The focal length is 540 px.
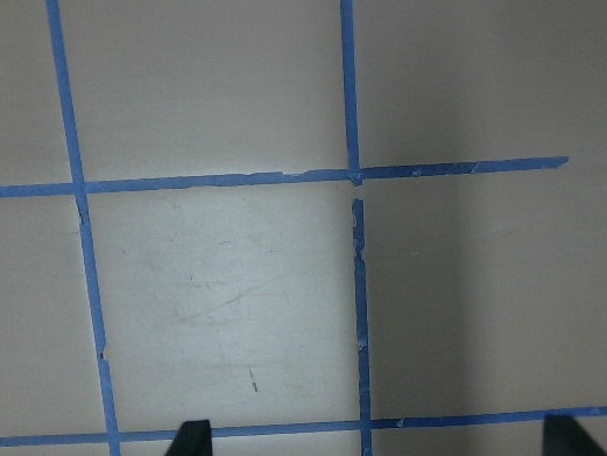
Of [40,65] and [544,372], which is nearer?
[40,65]

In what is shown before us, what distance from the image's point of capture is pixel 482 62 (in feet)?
1.470

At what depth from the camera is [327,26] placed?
0.448 meters

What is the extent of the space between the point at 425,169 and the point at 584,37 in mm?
169

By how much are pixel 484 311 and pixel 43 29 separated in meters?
0.450

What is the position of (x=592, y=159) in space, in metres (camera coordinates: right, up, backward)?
(0.251, 0.060, -0.459)

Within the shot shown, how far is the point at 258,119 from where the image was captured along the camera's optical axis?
46.4 cm

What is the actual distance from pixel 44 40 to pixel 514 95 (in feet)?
1.294

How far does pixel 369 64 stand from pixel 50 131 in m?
0.277

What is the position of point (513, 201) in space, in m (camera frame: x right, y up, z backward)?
(0.185, 0.024, -0.468)

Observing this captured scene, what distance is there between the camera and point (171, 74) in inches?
18.10

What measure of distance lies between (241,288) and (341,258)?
9.5 centimetres

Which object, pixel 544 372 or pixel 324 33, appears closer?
pixel 324 33

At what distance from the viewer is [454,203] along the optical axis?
47.0 centimetres

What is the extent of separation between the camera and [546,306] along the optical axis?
19.07 inches

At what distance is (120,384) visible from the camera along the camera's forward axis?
51.3cm

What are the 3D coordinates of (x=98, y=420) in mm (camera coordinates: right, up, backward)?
(-194, -183, -521)

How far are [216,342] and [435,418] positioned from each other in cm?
22.0

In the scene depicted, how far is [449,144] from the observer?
1.513 ft

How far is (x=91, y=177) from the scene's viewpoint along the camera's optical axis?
1.571 ft
